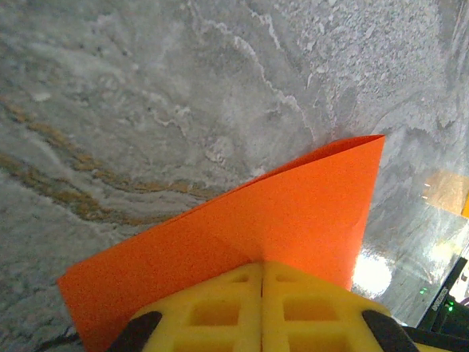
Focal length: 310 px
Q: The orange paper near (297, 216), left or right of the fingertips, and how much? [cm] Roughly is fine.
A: 1 cm right
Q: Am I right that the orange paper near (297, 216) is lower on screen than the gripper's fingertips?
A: no
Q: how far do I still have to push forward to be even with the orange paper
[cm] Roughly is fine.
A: 1 cm
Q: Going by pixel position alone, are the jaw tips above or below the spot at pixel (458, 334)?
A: above
